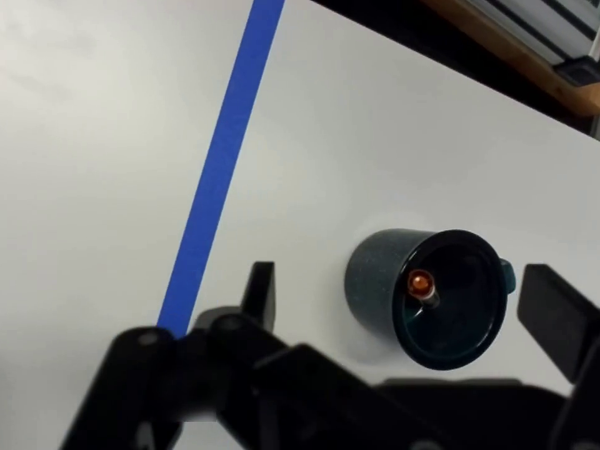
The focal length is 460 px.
**Question:** Which is closer: pixel [469, 285], pixel [399, 297]?
**Answer:** pixel [399, 297]

**Question:** Nearer to camera: pixel [587, 239], or pixel [180, 209]?
**Answer:** pixel [180, 209]

**Question:** At what distance from the camera does pixel [106, 158] appear (cm)? Number only.
**Answer:** 33.5

**Question:** Pixel [127, 295] — depth (cm)? Number only.
**Answer:** 34.6

**Question:** Looking at this photo, what's the depth of pixel [171, 201] (cm)? Number only.
**Answer:** 35.2

